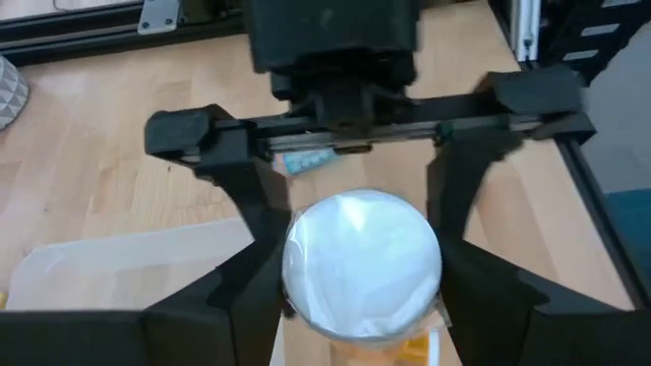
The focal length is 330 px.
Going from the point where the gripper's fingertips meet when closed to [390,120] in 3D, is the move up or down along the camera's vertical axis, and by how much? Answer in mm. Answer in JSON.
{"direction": "up", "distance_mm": 47}

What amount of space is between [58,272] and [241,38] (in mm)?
321

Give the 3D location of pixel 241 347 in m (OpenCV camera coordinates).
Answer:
(-0.017, 0.033, 0.066)

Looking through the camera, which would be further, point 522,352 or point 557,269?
point 557,269

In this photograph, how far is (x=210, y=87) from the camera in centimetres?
38.7

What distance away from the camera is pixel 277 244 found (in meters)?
0.092

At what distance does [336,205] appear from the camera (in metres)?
0.101

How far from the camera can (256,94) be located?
0.375 meters

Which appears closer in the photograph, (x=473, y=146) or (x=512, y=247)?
(x=473, y=146)

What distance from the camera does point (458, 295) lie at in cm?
8.4

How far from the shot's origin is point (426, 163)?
31.6cm

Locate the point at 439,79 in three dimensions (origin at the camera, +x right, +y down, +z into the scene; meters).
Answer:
(0.122, -0.116, 0.359)

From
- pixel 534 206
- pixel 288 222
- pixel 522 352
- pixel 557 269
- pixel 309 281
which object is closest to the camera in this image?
pixel 522 352

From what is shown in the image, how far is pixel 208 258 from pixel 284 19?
0.836 ft

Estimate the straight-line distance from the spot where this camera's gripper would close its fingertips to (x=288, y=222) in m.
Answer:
0.069

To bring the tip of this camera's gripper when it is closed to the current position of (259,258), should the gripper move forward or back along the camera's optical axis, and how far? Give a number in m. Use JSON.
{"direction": "back", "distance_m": 0.028}

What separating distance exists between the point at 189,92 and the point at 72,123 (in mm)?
142

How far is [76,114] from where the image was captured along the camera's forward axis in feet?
1.277

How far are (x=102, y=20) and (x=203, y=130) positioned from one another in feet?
1.442

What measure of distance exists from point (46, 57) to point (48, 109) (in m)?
0.087

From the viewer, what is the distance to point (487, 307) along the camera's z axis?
7.1cm

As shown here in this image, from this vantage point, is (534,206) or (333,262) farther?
(534,206)

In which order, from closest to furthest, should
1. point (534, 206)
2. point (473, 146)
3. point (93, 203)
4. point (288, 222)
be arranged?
point (473, 146) < point (288, 222) < point (534, 206) < point (93, 203)

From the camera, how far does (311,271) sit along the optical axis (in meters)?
0.089

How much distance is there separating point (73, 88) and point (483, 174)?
487mm

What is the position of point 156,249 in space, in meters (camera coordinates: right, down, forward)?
(-0.146, 0.054, 0.278)

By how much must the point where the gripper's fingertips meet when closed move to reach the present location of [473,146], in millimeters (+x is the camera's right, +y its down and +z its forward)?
(44, -34, 13)
